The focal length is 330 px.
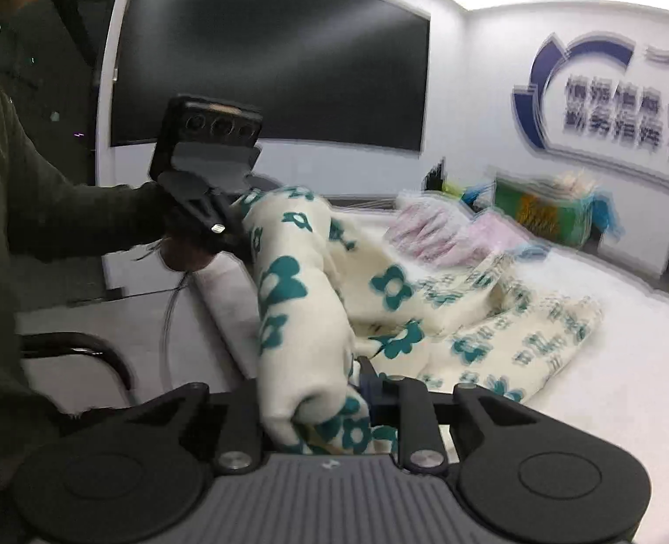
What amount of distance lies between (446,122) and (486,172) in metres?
0.590

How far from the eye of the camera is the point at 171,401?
0.252ft

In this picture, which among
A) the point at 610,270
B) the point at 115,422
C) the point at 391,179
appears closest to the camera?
the point at 115,422

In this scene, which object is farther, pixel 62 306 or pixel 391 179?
pixel 391 179

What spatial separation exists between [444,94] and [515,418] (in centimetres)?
316.1

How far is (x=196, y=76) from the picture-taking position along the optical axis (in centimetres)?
158.9

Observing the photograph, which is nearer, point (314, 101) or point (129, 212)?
point (129, 212)

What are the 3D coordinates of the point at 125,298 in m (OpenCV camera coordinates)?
(-1.302, 0.155, 1.744)

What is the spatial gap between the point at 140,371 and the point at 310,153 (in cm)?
173.7

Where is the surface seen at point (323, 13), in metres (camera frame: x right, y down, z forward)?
(-0.075, -1.854, 1.809)

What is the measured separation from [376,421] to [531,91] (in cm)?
309.6

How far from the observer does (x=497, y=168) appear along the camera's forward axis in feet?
8.477

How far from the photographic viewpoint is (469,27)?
94.24 inches

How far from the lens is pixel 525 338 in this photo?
225 millimetres

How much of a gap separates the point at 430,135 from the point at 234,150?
9.142 ft

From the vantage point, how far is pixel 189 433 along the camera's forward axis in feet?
0.212

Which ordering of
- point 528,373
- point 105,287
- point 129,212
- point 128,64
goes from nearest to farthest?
point 528,373
point 129,212
point 128,64
point 105,287

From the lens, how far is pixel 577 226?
64.0 centimetres

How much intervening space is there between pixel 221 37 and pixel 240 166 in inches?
77.33

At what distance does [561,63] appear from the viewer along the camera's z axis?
1809mm

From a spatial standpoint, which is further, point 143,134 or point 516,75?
point 516,75

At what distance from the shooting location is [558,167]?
2.115 m

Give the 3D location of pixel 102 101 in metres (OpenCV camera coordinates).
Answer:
(-1.333, -1.008, 1.356)
